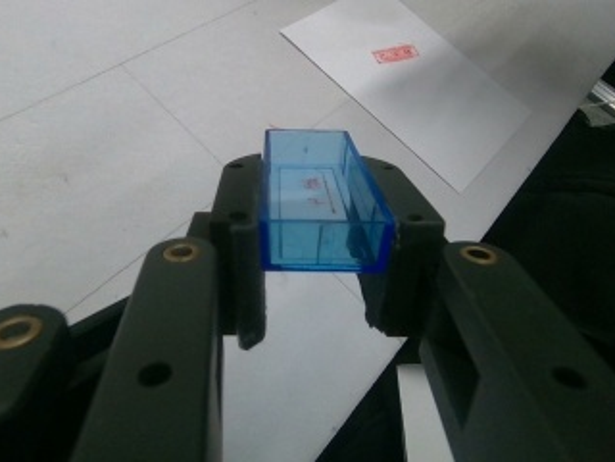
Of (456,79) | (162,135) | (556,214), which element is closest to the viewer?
(162,135)

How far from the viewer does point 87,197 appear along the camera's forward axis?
176 millimetres

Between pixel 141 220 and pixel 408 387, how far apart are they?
5.88 inches

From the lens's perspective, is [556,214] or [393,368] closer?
[393,368]

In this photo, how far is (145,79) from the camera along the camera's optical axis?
212 millimetres

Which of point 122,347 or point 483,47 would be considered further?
point 483,47

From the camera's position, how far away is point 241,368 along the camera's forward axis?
16.6 centimetres

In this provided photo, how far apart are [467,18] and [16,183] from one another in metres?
0.32

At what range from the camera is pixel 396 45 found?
0.28 meters

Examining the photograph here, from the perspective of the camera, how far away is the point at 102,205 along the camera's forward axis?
0.581ft

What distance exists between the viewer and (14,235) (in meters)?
0.16

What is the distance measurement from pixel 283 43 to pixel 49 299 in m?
0.19

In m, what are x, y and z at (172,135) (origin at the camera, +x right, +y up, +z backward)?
(-0.067, 0.047, -0.203)

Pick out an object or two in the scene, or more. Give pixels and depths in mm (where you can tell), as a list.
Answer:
- sheet [437, 95]: 276 mm
- clear blue stamp cap [323, 203]

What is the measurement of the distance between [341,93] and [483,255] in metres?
0.19

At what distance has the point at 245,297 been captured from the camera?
8.8 centimetres

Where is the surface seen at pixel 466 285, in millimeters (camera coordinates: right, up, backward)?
(27, -9, -73)

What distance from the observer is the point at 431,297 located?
0.290 feet
